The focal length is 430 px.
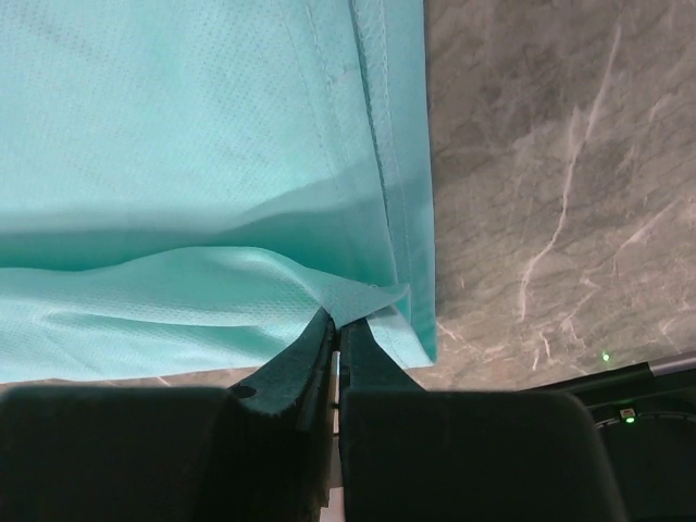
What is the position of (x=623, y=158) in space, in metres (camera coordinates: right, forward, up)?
(0.084, 0.133, 0.032)

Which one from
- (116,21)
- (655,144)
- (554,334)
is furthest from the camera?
(554,334)

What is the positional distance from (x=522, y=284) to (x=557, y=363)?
0.081 m

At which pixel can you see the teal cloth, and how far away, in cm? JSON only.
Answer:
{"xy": [185, 164], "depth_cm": 13.6}

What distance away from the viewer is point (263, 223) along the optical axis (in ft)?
0.501

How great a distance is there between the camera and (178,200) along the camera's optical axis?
0.147m

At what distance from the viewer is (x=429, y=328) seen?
205 mm

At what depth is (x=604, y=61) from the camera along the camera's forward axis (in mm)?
111

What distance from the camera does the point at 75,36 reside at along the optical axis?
10.8 centimetres

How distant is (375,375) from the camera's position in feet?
0.274

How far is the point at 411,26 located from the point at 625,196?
3.74 inches

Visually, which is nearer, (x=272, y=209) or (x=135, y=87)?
(x=135, y=87)

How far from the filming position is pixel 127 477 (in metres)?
0.030

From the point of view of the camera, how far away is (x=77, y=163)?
13.7 cm

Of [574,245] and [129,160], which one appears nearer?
[129,160]

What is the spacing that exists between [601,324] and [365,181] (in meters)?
0.145

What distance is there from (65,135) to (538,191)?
0.500 ft

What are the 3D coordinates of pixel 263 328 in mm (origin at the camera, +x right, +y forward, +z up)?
(-40, 183, -30)
